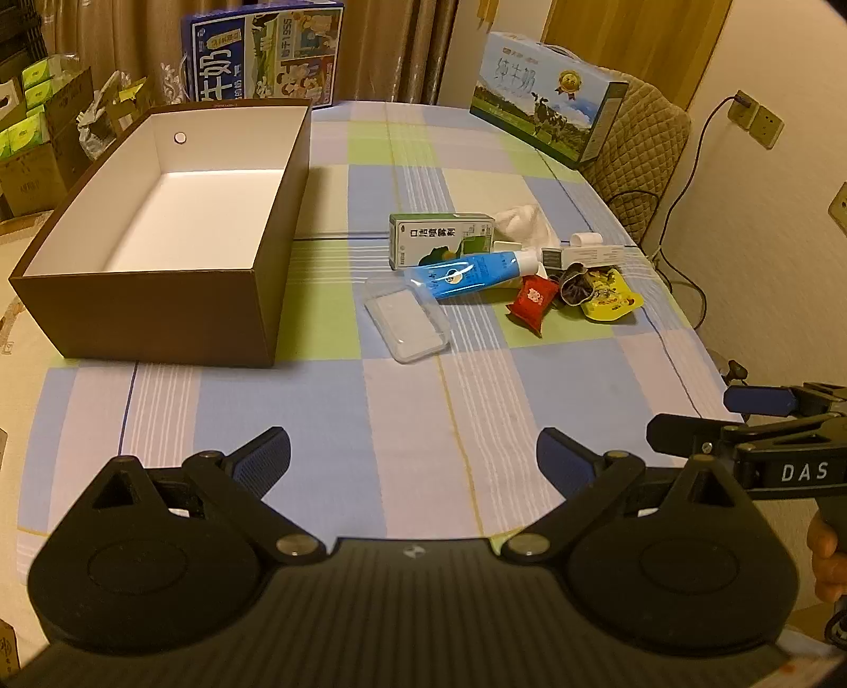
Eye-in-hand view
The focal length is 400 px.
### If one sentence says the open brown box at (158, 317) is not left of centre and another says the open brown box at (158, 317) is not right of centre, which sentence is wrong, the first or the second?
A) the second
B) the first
B

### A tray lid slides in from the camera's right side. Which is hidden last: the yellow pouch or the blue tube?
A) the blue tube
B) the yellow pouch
A

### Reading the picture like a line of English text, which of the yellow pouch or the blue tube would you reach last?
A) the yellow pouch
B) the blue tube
A

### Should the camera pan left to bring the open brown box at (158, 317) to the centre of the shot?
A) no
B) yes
B

